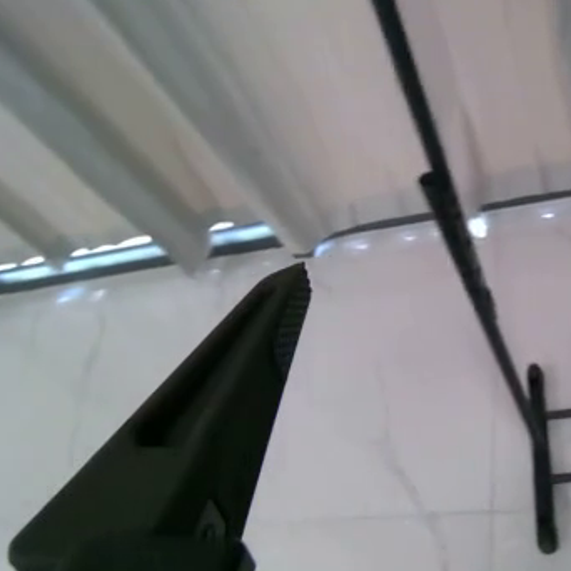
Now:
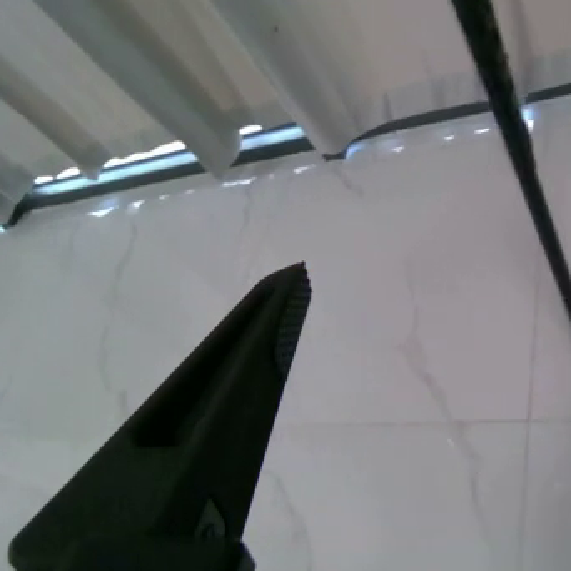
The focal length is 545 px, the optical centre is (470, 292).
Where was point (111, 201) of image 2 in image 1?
[75, 290]
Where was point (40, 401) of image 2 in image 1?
[5, 502]
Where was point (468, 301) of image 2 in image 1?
[433, 399]
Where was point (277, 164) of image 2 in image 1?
[247, 259]
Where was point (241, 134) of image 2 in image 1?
[211, 231]
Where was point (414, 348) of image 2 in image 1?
[386, 443]
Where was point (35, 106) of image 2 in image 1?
[5, 202]
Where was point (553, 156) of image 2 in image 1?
[504, 262]
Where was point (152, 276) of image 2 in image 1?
[123, 369]
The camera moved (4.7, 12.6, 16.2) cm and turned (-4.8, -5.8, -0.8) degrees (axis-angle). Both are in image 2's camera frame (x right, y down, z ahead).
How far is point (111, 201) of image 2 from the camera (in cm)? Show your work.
Match in image 1: (75, 290)
Lens distortion: small
With the camera's turn undone = (75, 290) rotated by (4.8, 5.8, 0.8) degrees = (153, 241)
Disparity in x = 153 - 111 = 42 px
Pixels from centre = 153 - 470 = -317 px
Depth = (focal length * move right - pixels from centre * move ahead) / disparity = (545 * 4.7 - (-317) * 16.2) / 42 = (2561.5 - (-5135.4)) / 42 = 7696.9 / 42 = 183.3 cm
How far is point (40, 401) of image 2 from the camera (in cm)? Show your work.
Match in image 1: (5, 502)
Lens distortion: too large to triangulate
Depth by eye ~ 140.4 cm
